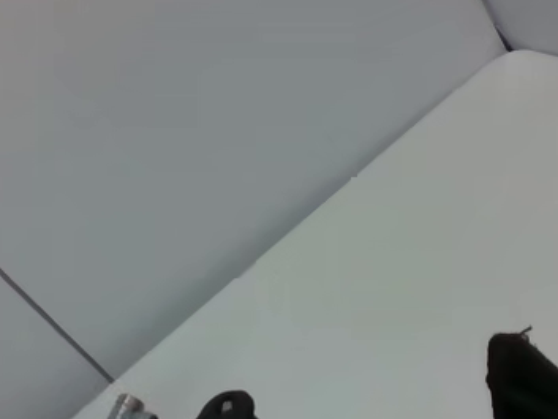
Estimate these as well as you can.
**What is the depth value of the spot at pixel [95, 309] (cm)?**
about 74.3 cm

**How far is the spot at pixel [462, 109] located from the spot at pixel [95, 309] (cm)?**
about 33.0 cm

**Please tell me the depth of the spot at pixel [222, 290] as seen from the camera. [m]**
about 0.751 m

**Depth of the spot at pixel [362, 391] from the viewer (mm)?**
about 588 mm

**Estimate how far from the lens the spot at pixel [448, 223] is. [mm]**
about 665 mm

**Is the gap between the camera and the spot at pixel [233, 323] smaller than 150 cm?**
yes

